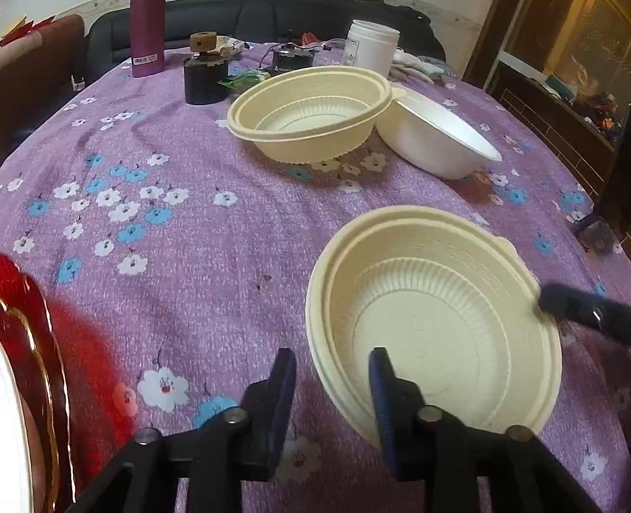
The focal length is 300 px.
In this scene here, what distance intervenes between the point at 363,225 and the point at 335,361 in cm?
7.6

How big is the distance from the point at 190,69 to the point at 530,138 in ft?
1.90

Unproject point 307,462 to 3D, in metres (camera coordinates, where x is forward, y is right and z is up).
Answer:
(0.119, -0.005, -0.097)

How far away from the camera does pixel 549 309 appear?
129 mm

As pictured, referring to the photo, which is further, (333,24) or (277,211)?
(333,24)

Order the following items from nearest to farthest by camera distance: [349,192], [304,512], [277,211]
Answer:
1. [304,512]
2. [277,211]
3. [349,192]

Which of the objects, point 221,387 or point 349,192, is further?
point 349,192

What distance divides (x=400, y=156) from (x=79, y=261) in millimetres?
289

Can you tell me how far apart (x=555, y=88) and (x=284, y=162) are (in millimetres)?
1328

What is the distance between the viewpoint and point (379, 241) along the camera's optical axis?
0.17m

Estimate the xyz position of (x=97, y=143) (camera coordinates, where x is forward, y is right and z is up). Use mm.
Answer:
(252, -242, 129)

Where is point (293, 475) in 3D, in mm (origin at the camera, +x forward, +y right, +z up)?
(114, -12, -101)

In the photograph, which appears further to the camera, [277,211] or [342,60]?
[342,60]

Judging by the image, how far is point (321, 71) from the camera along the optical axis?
0.28m

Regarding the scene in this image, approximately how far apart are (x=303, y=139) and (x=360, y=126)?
0.04 metres

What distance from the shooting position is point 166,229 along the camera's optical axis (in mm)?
196

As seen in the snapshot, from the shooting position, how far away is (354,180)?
0.26m

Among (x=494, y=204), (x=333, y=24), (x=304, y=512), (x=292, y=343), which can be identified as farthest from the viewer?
(x=333, y=24)

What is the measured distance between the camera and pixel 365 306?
168mm

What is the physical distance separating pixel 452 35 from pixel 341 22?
73.8 cm

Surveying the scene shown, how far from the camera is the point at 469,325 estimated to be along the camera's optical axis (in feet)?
0.56

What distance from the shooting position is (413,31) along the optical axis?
118.4 centimetres

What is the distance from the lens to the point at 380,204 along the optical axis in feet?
0.81
